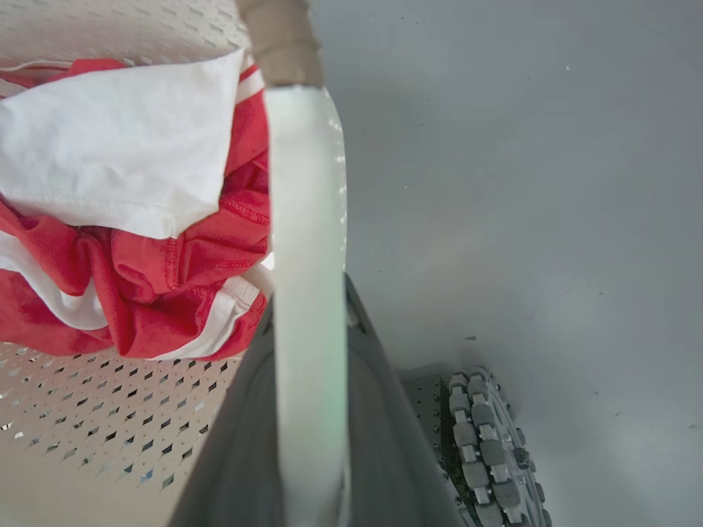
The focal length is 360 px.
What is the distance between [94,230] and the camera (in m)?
0.200

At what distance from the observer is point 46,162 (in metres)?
0.174

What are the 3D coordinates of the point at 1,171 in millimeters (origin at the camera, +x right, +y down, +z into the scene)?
(-187, -49, 168)

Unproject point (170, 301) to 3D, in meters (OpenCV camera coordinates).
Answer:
(-0.111, 0.023, 0.210)

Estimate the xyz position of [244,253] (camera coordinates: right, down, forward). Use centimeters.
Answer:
(-6.5, -0.6, 21.2)

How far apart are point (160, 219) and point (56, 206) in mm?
60

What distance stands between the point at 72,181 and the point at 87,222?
0.079 feet

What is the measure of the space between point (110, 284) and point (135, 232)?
1.44 inches

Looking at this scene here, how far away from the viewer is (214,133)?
17.9 centimetres

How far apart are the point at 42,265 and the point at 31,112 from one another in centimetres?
8.4

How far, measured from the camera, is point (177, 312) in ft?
0.692

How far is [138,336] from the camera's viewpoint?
20.2cm

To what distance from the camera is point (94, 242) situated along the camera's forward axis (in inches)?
7.72

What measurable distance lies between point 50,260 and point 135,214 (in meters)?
0.056

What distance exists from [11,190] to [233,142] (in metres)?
0.123

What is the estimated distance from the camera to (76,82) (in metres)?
0.170

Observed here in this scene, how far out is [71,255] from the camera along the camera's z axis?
0.191 metres

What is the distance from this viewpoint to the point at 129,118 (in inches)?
6.81
